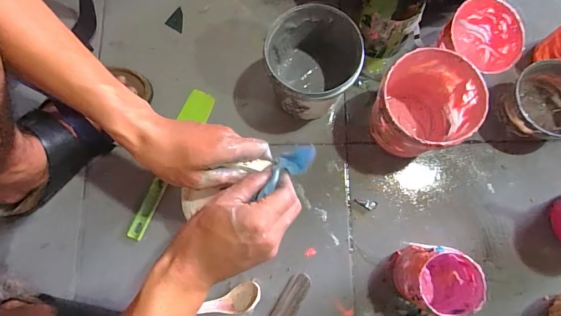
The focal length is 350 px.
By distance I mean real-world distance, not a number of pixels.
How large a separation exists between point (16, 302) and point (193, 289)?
0.330 meters

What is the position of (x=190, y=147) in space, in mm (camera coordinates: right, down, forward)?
(-86, -10, 336)

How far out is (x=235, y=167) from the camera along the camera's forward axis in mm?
366

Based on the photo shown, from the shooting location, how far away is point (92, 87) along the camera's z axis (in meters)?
0.314

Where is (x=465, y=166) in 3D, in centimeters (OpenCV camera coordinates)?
(28.3, 1.3, 53.6)

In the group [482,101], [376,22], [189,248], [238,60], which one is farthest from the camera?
[238,60]

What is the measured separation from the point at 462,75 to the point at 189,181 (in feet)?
1.210

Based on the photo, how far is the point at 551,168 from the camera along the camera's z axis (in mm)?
527

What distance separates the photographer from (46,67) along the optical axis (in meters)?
0.301

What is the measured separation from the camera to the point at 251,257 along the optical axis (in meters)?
0.309

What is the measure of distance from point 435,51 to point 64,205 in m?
0.567

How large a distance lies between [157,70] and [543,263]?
2.144 feet

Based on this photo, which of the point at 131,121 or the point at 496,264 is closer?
the point at 131,121

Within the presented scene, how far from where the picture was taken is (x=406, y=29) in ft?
1.617

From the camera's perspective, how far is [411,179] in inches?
21.16

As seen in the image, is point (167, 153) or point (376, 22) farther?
point (376, 22)

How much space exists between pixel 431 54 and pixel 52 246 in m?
0.599

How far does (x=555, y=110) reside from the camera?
0.537 meters

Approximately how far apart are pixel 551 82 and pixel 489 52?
0.097m

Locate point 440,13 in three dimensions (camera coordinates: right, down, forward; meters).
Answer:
(0.261, -0.237, 0.575)

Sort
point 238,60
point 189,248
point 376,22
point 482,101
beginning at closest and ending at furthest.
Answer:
point 189,248 < point 482,101 < point 376,22 < point 238,60

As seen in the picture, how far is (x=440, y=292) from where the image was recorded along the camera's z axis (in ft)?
1.576

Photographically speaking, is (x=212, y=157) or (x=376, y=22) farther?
(x=376, y=22)
